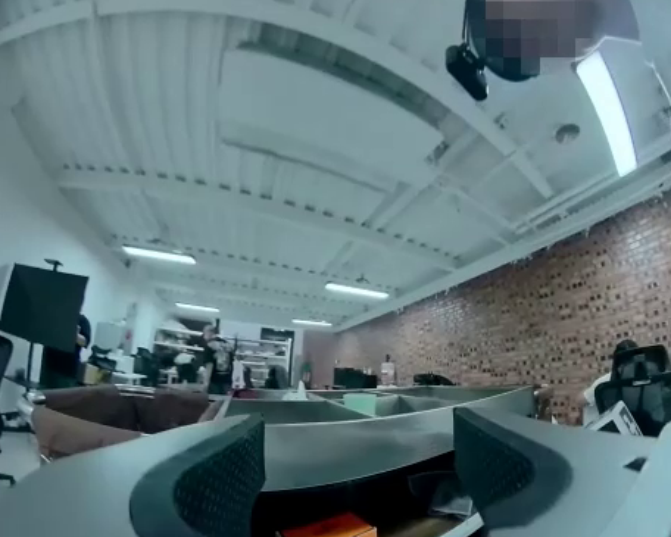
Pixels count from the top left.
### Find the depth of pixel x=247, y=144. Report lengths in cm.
164.2

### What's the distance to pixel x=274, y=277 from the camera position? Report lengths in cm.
447.4

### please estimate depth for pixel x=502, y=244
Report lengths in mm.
2999

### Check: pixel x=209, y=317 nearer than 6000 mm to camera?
yes

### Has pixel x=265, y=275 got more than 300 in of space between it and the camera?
no

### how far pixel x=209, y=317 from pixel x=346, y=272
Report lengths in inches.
129.6

